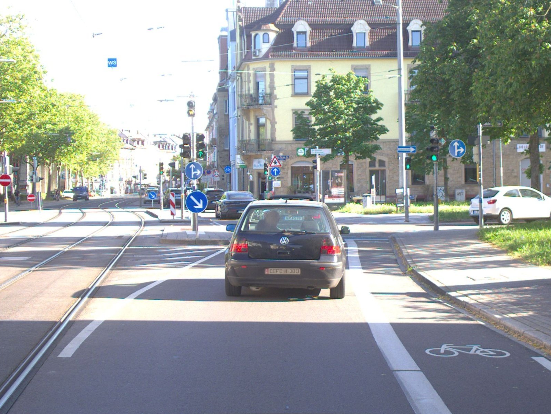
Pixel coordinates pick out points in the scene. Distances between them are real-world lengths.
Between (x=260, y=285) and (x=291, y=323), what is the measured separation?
87.1 inches

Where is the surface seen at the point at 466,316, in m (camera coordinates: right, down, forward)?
(2.38, 1.36, 14.68)

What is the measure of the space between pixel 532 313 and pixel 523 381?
4.58 m

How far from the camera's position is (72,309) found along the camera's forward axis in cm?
1489

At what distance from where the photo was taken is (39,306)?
1526 centimetres

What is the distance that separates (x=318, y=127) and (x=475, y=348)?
66326mm

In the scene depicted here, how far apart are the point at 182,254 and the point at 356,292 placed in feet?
30.4

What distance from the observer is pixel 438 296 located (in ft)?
58.6

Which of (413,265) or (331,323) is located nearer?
(331,323)

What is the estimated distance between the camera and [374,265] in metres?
24.1

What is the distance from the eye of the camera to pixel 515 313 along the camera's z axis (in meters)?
14.3

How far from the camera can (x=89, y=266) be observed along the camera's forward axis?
74.7 ft

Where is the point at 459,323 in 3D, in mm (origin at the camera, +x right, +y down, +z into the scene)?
(2167, 1362, 13860)

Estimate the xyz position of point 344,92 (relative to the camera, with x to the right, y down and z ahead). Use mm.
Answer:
(4627, -7572, 78965)

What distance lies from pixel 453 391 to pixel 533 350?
2.74 meters

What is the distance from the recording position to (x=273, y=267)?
1550cm

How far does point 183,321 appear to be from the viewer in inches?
538

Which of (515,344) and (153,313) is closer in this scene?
(515,344)

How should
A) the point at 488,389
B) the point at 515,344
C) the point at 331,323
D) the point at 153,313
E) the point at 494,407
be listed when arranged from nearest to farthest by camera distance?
the point at 494,407
the point at 488,389
the point at 515,344
the point at 331,323
the point at 153,313

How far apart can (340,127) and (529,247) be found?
2133 inches

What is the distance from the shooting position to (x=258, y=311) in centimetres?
1498

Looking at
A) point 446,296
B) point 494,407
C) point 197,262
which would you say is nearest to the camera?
point 494,407

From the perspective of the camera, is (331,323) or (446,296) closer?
(331,323)
